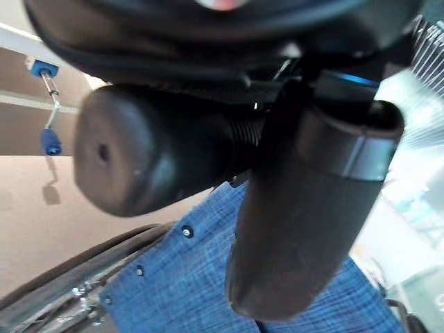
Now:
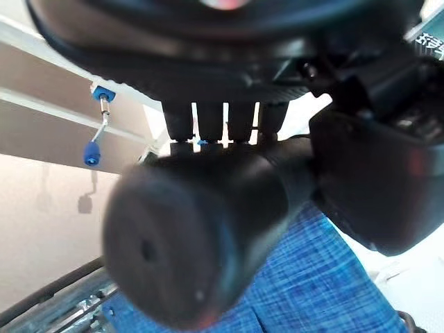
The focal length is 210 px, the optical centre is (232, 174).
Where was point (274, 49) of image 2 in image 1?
on the gripper
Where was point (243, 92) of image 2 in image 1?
on the gripper
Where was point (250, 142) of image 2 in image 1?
hidden
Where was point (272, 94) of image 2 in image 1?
on the gripper
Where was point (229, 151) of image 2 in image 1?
moved
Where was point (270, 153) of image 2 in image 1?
on the gripper
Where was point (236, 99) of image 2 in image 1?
on the gripper
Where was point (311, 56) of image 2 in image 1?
on the gripper
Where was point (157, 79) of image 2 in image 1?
on the gripper
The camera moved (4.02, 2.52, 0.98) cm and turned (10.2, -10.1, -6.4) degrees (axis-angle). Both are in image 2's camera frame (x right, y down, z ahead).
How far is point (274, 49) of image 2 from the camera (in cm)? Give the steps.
In image 1: it moves with the camera, so can't triangulate
Estimated depth ≈ 5.0 cm
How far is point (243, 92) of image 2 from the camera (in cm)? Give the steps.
In image 1: it moves with the camera, so can't triangulate
Estimated depth ≈ 6.4 cm
